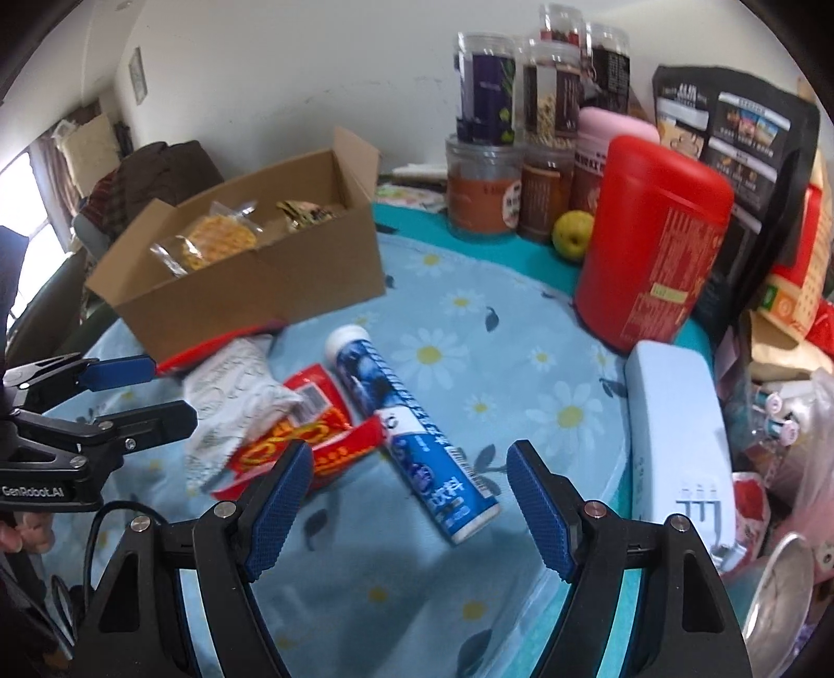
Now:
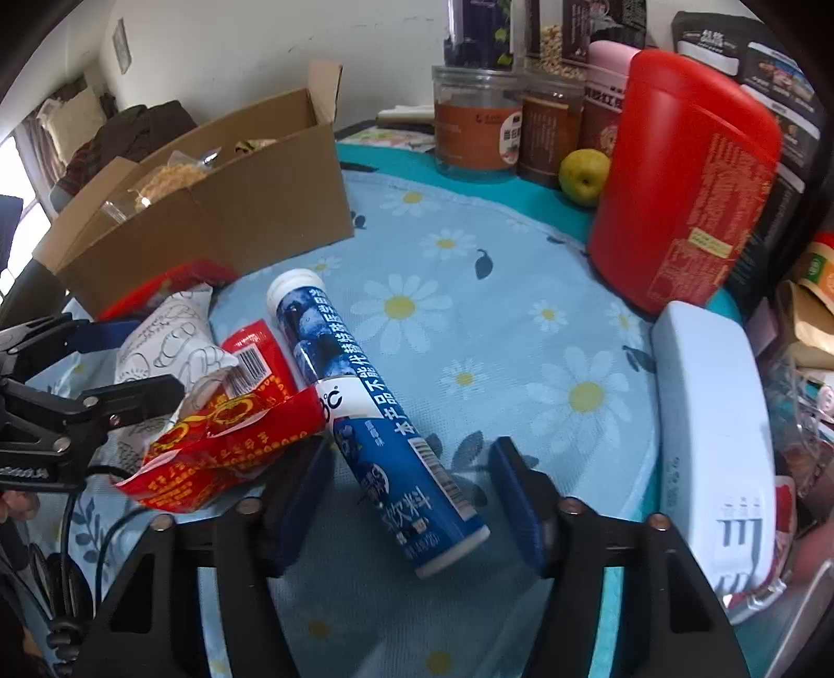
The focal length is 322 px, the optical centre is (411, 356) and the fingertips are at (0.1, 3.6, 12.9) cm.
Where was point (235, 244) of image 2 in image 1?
[287, 299]
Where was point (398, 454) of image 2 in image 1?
[439, 457]
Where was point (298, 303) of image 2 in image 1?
[354, 352]
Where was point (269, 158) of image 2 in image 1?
[324, 231]
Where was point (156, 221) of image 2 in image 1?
[221, 275]
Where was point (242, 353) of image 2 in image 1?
[304, 389]
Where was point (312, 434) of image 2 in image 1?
[377, 447]
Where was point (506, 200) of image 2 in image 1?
[509, 262]
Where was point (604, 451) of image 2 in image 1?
[583, 455]
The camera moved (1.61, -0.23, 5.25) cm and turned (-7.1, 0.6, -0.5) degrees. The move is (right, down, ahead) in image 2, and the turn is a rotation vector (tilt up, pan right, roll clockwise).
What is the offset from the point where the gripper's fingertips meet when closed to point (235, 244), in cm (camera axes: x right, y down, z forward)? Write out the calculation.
In image 1: (287, 299)
Lens distortion: too large to triangulate
Estimated depth ≈ 17.9 cm
Right of the camera ≈ -11.6 cm
Down from the camera ≈ -7.3 cm
From the fingertips = (right, down, depth) - fingertips = (-11.6, -7.3, 17.9) - (0.1, 3.6, 12.9) = (-11.7, -10.9, 5.0) cm
Between the fingers? no
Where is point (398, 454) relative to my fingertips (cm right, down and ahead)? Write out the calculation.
In image 1: (439, 457)
Lens distortion: small
Without the rotation = (439, 457) rotated by (7.1, -0.6, 0.5) degrees = (434, 415)
Parallax in y = 415 - 454 = -39 px
Pixels from centre = 415 - 356 = 59 px
Depth = (focal length · move down - pixels from centre · move ahead) / parallax = (322 · (-0.23) - 59 · 5.25) / (-39) = (-74.06 - 309.75) / (-39) = -383.81 / (-39) = 9.8 cm
Right of the camera = (x - centre x) · depth / focal length = (398 - 411) · 9.8 / 322 = -0.4 cm
Down from the camera = (y - centre y) · depth / focal length = (454 - 356) · 9.8 / 322 = 3.0 cm
From the fingertips = (right, down, depth) - fingertips = (-0.4, 3.0, 9.8) - (0.1, 3.6, 12.9) = (-0.5, -0.6, -3.1) cm
Between the fingers? maybe
